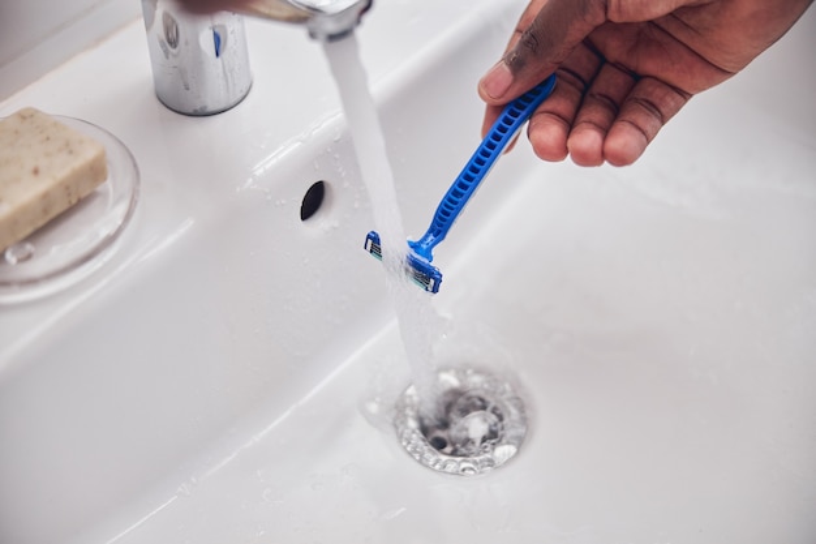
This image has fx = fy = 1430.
**Between the metal drain strainer at pixel column 463, row 423 and the razor head at pixel column 412, row 265, how far is it? Measure in mm.**
109 millimetres

**Can I get the width of the metal drain strainer at pixel column 463, row 423? Measure in mm.**
66 millimetres

**Actual length of the razor head at pixel column 412, row 265, please. Measure in mm.**
40 millimetres

**Looking at this photo, what's the depth of the metal drain strainer at pixel column 463, row 423? Measure in mm.**
732 millimetres

